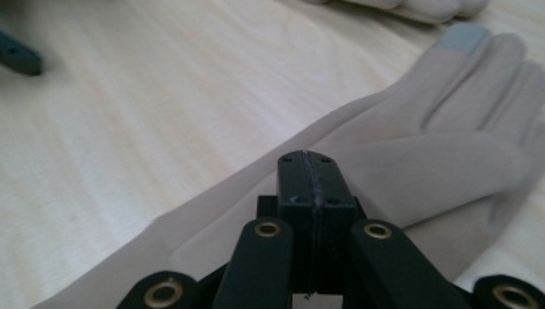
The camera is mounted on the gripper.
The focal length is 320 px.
1. dist the surface at column 541, row 58 to the surface at column 18, row 202?
27.1 centimetres
2. Tell me how far it is between the surface at column 290, row 149 and the surface at column 376, row 112.
4.6 centimetres
3. Find the depth of the surface at column 376, row 112.
15.6 centimetres
